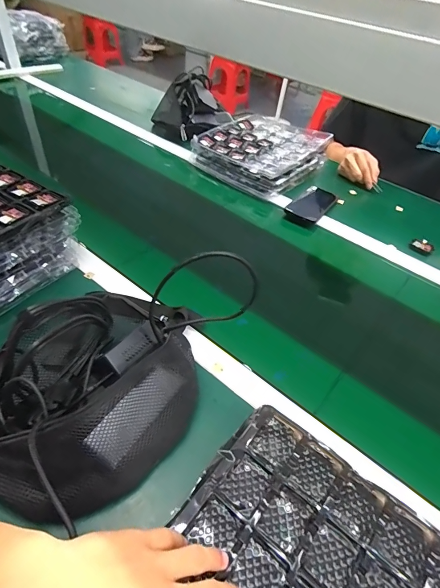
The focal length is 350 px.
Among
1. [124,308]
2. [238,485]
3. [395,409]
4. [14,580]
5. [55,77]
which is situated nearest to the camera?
[14,580]

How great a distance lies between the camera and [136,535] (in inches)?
10.51

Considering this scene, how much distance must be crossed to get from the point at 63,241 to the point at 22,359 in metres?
0.26

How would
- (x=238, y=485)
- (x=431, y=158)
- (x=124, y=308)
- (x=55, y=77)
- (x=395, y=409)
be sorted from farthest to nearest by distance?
1. (x=55, y=77)
2. (x=431, y=158)
3. (x=395, y=409)
4. (x=124, y=308)
5. (x=238, y=485)

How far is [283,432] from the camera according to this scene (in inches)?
15.88

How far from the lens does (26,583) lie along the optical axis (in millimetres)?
196

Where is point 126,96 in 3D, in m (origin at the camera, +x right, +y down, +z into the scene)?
(-0.313, -0.662, 1.182)

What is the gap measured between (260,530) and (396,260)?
584 mm

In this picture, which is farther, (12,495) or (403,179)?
(403,179)

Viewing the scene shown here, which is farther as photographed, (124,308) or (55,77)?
(55,77)

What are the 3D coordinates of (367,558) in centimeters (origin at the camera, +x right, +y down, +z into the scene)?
(13.7, 24.5, 32.7)

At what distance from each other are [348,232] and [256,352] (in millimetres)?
395

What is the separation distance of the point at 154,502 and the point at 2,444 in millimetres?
170

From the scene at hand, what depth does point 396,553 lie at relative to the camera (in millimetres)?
331

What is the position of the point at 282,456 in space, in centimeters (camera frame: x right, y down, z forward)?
(6.8, 17.8, 38.6)

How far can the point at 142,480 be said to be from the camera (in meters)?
0.40

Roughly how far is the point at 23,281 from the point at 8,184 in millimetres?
162

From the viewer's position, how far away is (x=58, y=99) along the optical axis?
1355 millimetres

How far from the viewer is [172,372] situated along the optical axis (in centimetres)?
41.9

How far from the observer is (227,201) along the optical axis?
2.848 ft

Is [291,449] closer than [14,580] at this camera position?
No

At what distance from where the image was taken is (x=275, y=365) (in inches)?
20.78

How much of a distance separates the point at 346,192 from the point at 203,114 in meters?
0.46
